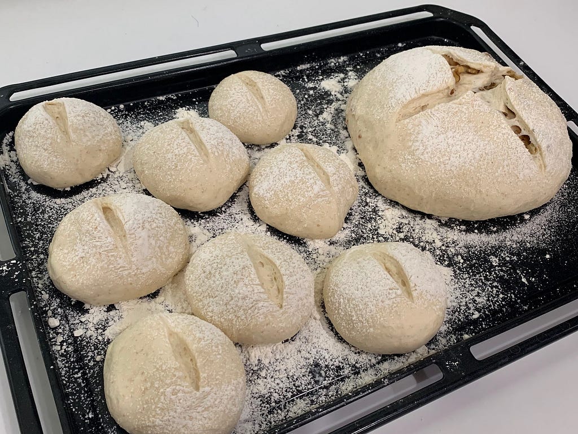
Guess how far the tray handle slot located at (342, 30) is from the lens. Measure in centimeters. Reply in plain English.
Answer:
From the lens, the tray handle slot located at (342, 30) is about 58.6 cm away.
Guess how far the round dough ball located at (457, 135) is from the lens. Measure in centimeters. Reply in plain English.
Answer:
From the lens, the round dough ball located at (457, 135) is about 45.8 cm away.
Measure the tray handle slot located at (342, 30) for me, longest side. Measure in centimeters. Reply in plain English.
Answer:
Based on the photo, the length of the tray handle slot located at (342, 30) is estimated at 15.0 cm.
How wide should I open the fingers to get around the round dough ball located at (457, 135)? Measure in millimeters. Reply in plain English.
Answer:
The breadth of the round dough ball located at (457, 135) is about 159 mm.
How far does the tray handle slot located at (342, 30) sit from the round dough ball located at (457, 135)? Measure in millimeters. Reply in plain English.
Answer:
The vector from the round dough ball located at (457, 135) to the tray handle slot located at (342, 30) has a length of 179 mm.
